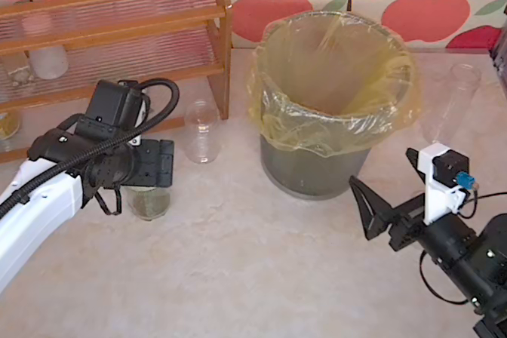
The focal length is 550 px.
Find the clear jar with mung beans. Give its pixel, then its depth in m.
(201, 117), 0.993 m
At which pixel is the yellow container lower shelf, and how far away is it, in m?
(2, 125), 1.023 m
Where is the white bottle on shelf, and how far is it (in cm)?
(49, 62), 97.1 cm
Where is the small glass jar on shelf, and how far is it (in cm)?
(23, 81), 96.4 cm
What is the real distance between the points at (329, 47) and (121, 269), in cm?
51.6
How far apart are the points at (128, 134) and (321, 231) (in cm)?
44.6
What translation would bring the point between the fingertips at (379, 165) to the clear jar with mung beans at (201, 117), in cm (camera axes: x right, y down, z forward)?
-23.9, -5.8, 25.8
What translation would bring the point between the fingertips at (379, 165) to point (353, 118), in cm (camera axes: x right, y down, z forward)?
-2.4, -6.1, 4.0
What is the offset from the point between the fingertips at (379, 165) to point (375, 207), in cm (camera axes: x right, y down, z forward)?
-2.9, 4.1, -7.8
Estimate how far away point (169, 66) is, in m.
1.003
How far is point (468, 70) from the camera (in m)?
0.961
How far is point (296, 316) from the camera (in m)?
0.870
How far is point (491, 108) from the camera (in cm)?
114.0
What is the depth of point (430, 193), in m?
0.632
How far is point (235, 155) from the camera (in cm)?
106.6
